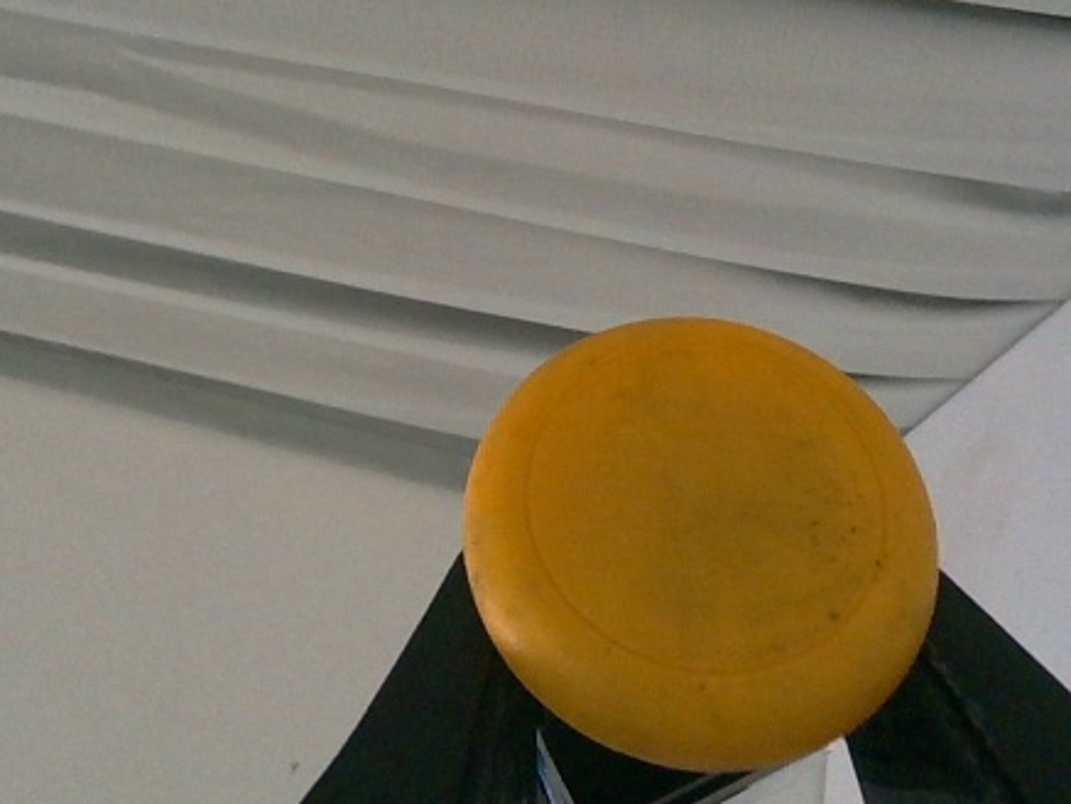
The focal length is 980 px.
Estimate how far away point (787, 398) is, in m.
0.077
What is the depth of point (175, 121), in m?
0.508
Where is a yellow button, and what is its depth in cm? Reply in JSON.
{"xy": [697, 540], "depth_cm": 7.1}
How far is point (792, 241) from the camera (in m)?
0.524
